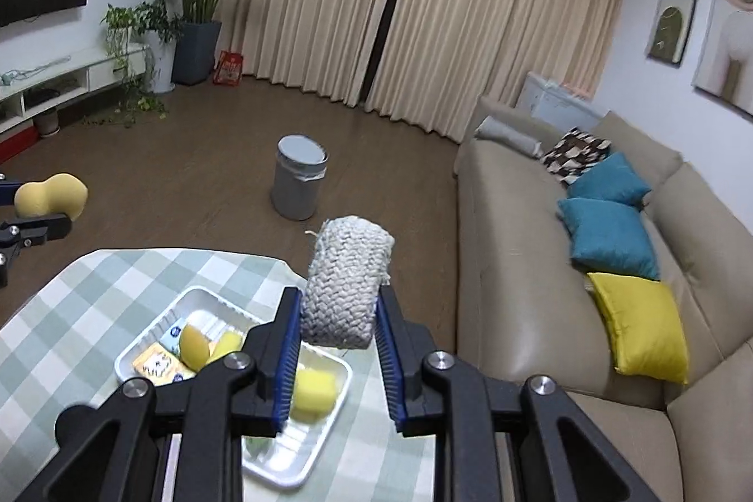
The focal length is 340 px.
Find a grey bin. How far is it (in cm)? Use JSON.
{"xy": [302, 161], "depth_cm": 124.6}
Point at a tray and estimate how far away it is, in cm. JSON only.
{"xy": [286, 463], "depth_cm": 31.7}
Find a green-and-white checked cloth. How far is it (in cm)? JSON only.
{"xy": [364, 493], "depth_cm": 30.1}
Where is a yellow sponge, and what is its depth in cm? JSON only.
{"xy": [60, 194], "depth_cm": 17.3}
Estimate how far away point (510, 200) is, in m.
1.18
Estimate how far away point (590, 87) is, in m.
2.01
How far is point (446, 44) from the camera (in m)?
2.29
